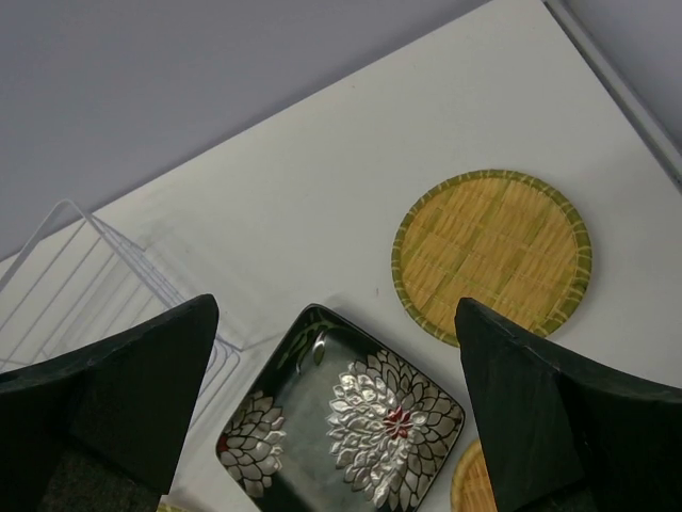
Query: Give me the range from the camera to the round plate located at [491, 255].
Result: 15.6 inches
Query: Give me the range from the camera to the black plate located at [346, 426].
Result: 16.0 inches
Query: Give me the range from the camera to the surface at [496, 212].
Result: 16.0 inches
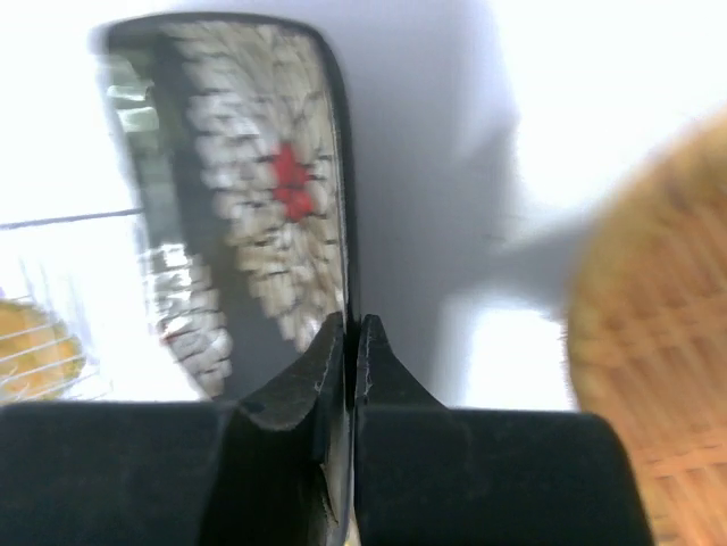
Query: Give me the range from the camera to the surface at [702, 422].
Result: 4.2 inches
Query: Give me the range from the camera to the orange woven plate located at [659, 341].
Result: 4.1 inches
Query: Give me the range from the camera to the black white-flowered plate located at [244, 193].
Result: 7.6 inches
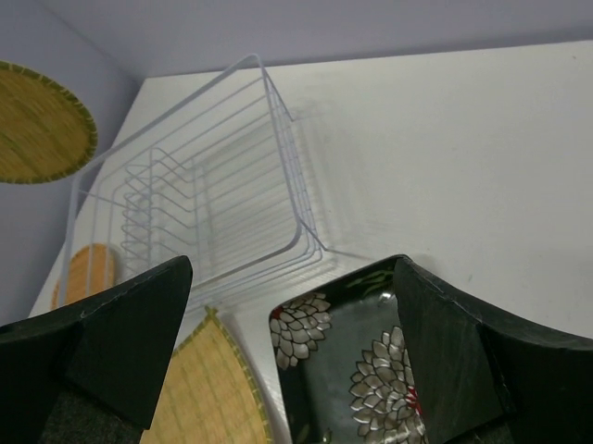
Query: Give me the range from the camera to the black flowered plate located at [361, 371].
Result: 15.1 inches
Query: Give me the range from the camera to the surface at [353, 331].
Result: 15.8 inches
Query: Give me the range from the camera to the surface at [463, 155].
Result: 16.5 inches
